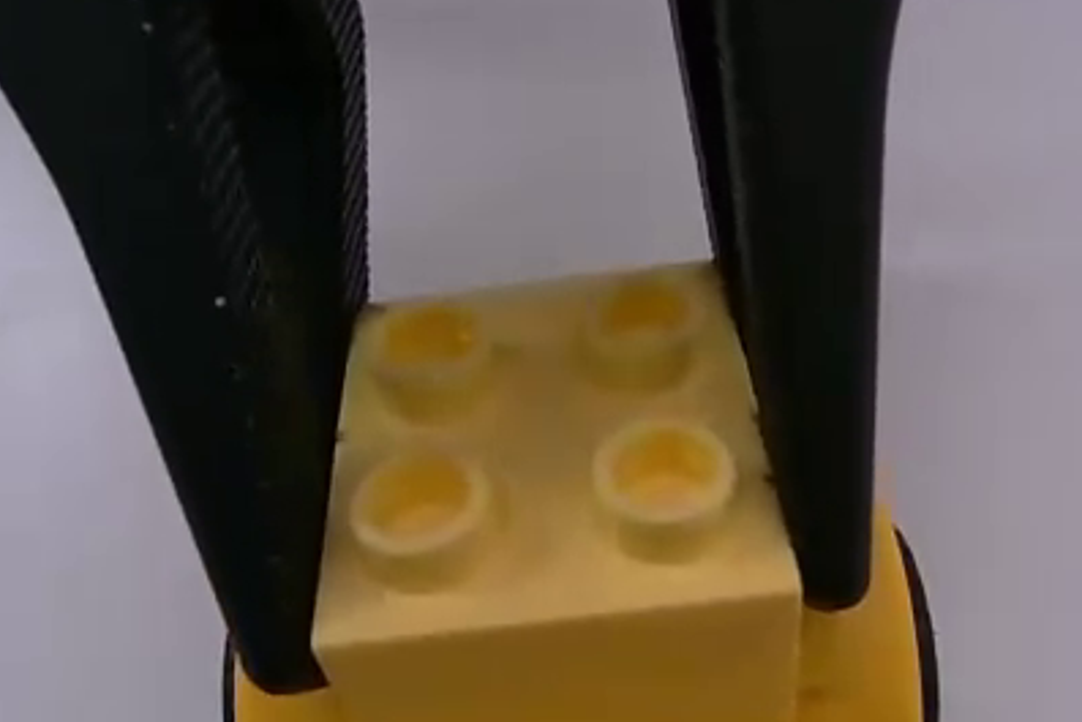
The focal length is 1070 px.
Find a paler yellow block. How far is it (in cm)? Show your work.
Pixel: (557, 584)
Edges: (324, 550), (773, 496)
Size in pixels = √((773 - 324)² + (550 - 496)²) = 452 px
Real size ≈ 3.2 cm
Distance = focal length × real size / size in pixels = 1070 × 3.2 / 452 = 7.6 cm
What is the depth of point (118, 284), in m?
0.065
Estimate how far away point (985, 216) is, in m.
0.171
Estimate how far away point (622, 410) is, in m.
0.082
